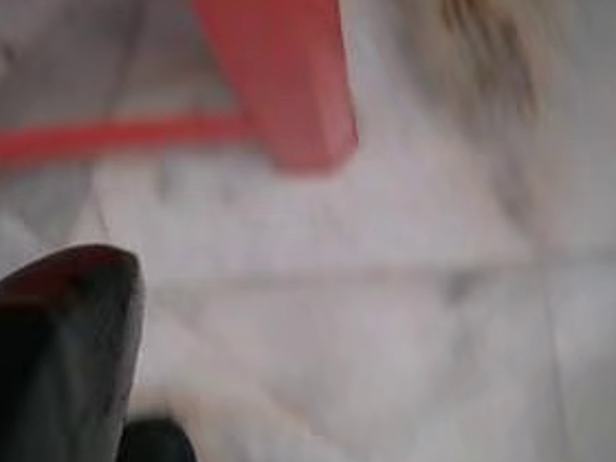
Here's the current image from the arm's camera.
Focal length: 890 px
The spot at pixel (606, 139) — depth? Approx. 67.2 centimeters
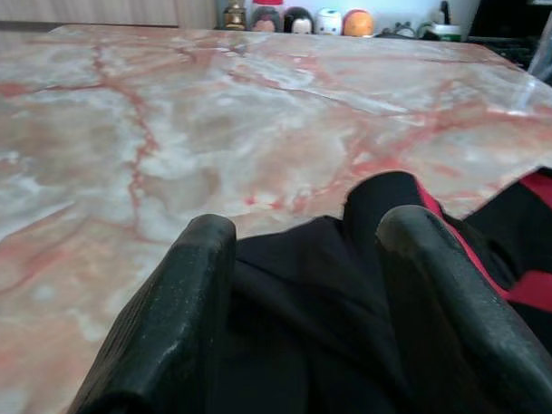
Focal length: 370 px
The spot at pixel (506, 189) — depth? Approx. 24.2 centimeters
